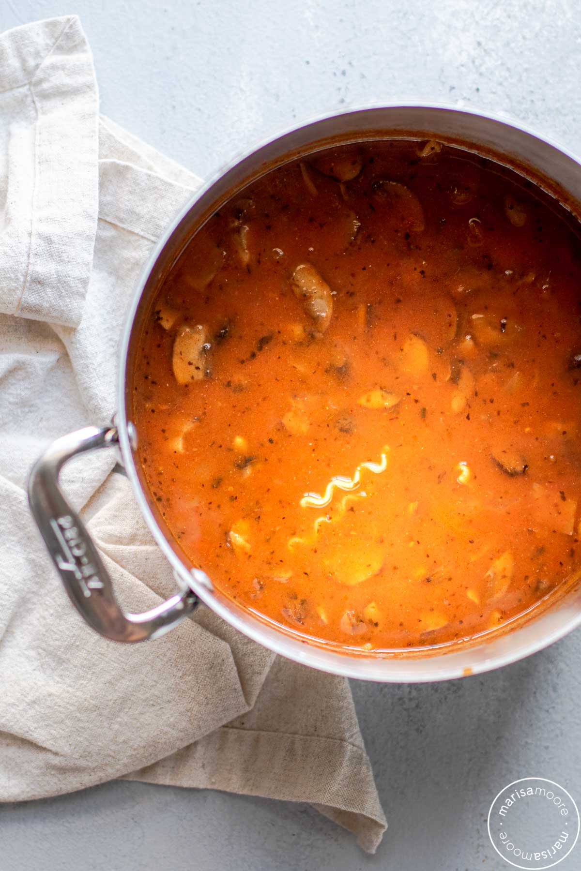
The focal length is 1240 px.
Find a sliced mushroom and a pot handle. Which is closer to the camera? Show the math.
Sliced mushroom: at (313, 294), depth ≈ 62.5 cm
Pot handle: at (85, 552), depth ≈ 56.6 cm
Compare the depths: 56.6 < 62.5
Closer: pot handle
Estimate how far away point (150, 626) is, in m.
0.59
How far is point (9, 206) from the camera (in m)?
0.67
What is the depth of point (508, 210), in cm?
63.5
